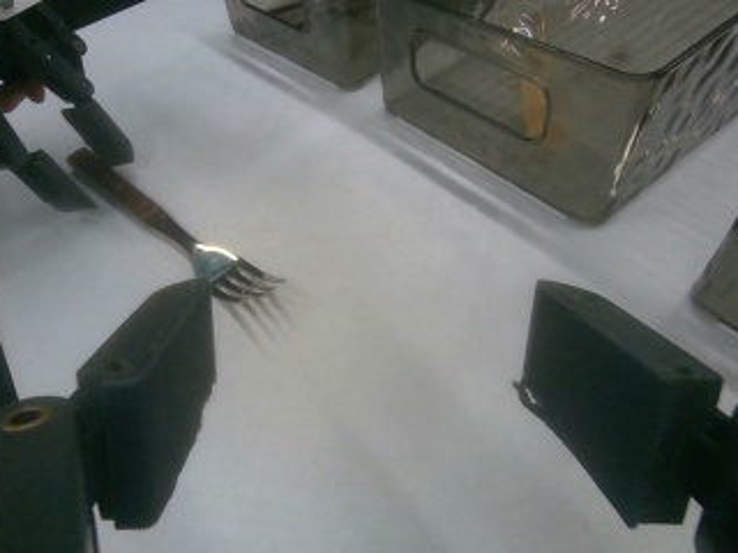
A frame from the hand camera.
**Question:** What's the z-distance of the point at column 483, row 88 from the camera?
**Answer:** 31.1 cm.

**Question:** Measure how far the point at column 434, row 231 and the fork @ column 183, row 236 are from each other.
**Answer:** 13.0 cm.

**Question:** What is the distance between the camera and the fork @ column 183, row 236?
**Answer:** 25.8 cm.

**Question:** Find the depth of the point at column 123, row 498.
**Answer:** 6.6 cm.

